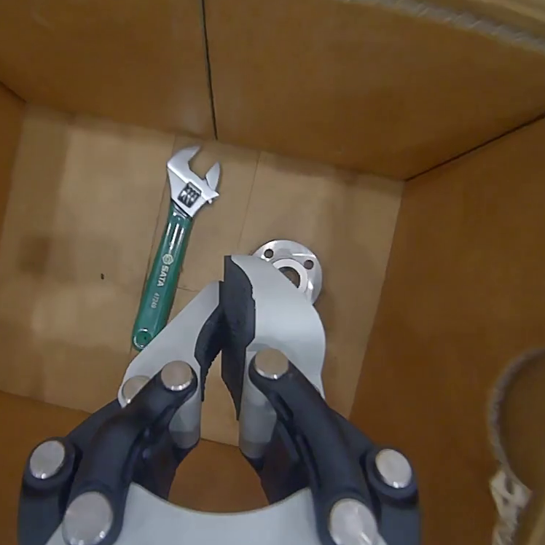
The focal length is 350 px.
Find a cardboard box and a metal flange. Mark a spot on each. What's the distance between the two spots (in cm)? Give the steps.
Cardboard box: pixel (358, 57), depth ≈ 13.0 cm
Metal flange: pixel (285, 257), depth ≈ 25.6 cm
Offset in the image plane ≈ 6.9 cm
Depth offset = 25.6 - 13.0 = 12.6 cm
Straight-line distance = √(offset in the image plane² + depth offset²) = √(6.9² + 12.6²) = 14.4 cm
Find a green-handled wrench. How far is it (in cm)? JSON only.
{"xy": [175, 243], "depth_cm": 25.4}
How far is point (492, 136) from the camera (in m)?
0.161
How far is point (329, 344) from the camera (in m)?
0.268
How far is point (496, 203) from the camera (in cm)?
15.4
